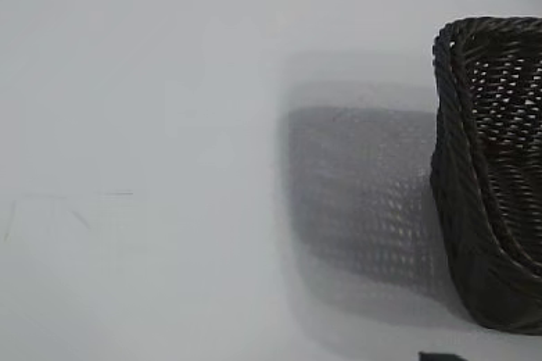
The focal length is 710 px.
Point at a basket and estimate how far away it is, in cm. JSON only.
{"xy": [527, 158], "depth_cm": 49.6}
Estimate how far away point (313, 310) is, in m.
0.42
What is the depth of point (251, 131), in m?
0.51
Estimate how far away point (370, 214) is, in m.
0.47
